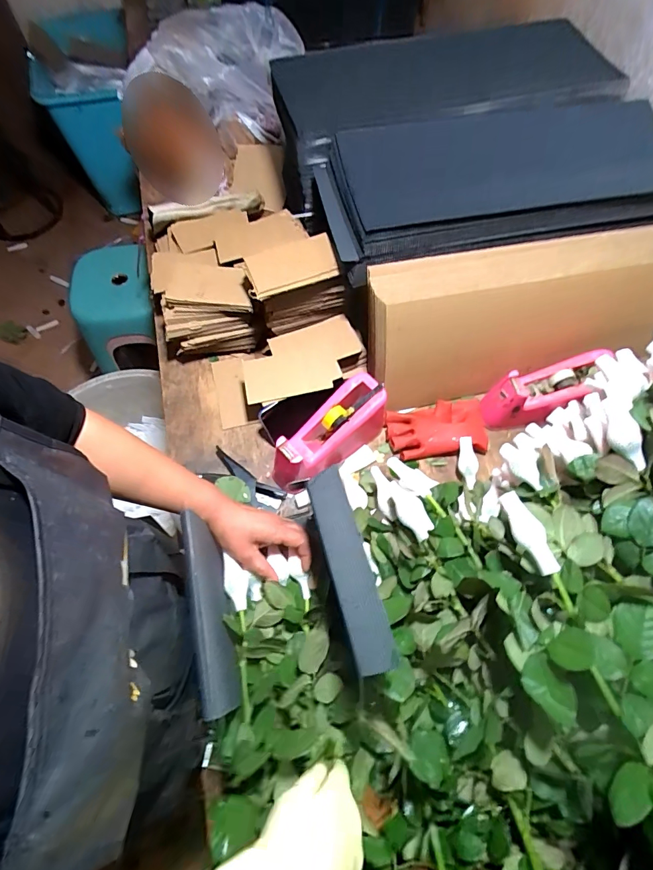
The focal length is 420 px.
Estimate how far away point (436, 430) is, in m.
0.68
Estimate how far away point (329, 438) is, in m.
0.62
